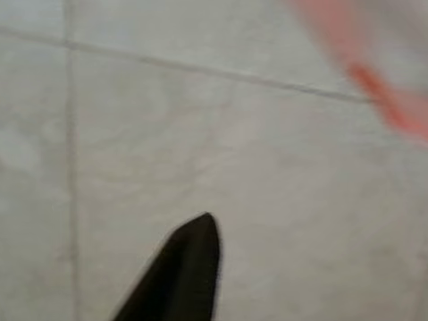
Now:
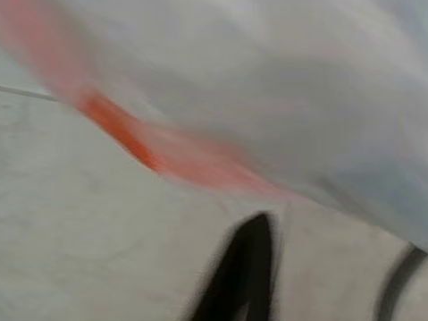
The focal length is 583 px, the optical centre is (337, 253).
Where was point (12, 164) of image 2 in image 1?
[218, 140]
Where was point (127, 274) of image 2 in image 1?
[306, 242]
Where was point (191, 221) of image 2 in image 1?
[367, 195]
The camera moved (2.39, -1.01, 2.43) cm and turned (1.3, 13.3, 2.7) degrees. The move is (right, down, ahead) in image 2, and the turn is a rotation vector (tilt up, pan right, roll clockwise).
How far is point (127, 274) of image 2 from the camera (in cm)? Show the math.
Match in image 1: (306, 242)
Lens distortion: small
With the camera's turn undone = (306, 242) rotated by (-1.3, -13.3, -2.7) degrees = (166, 260)
Parallax in x = 166 − 127 = 39 px
Pixels from centre = 166 − 337 = -171 px
Depth = (focal length × move right − pixels from centre × move ahead) ÷ parallax = (583 × 2.39 − (-171) × 2.43) ÷ 39 = (1393.37 − (-415.53)) ÷ 39 = 1808.9 ÷ 39 = 46.4 cm
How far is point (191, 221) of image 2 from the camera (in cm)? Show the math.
Match in image 1: (367, 195)
Lens distortion: small
With the camera's turn undone = (367, 195) rotated by (-1.3, -13.3, -2.7) degrees = (228, 209)
Parallax in x = 228 − 191 = 37 px
Pixels from centre = 228 − 337 = -109 px
Depth = (focal length × move right − pixels from centre × move ahead) ÷ parallax = (583 × 2.39 − (-109) × 2.43) ÷ 37 = (1393.37 − (-264.87)) ÷ 37 = 1658.24 ÷ 37 = 44.8 cm
